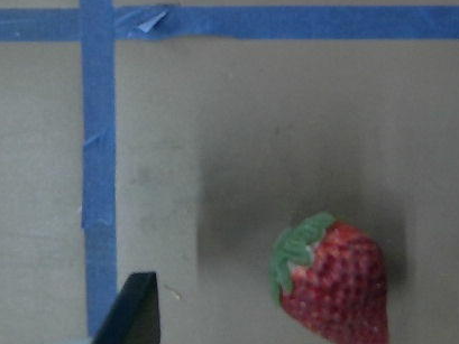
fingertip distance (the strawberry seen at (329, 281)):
3 cm
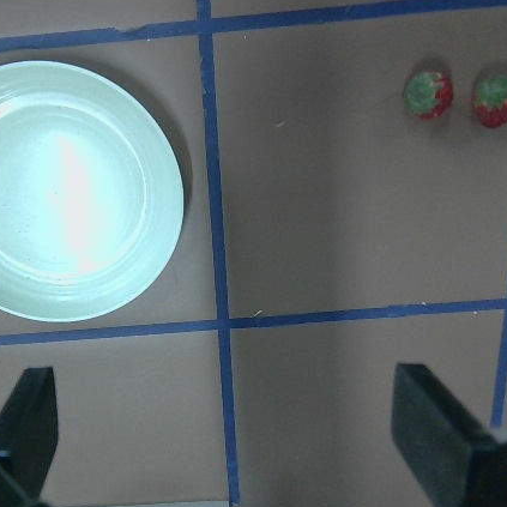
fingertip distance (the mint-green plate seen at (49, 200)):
30 cm
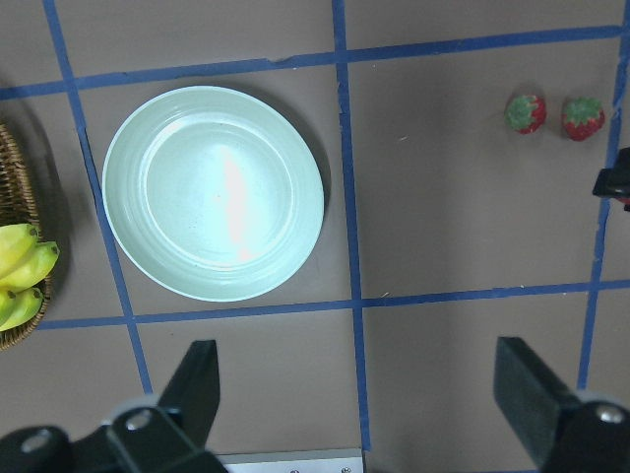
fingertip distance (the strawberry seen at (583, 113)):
33 cm
